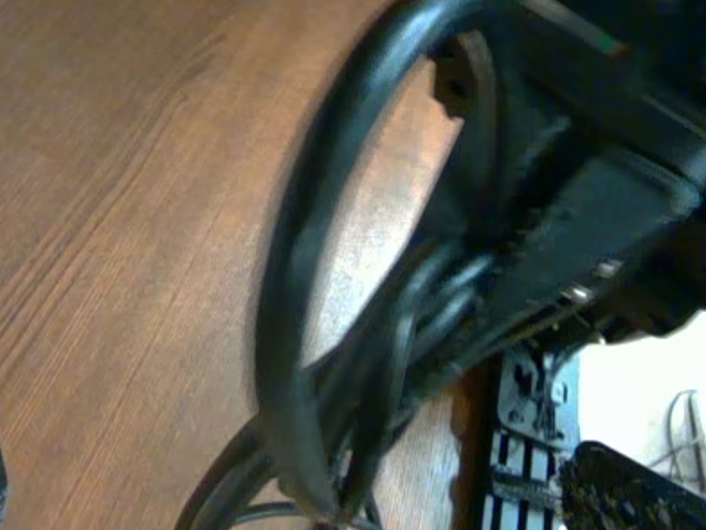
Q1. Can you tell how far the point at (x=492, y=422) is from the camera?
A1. About 17.5in

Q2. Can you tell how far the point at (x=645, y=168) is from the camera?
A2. About 4.8in

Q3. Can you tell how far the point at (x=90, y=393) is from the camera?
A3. About 14.4in

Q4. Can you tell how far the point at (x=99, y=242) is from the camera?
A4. About 16.3in

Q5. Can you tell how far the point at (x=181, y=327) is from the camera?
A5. About 16.1in

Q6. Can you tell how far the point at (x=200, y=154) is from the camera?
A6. About 19.1in

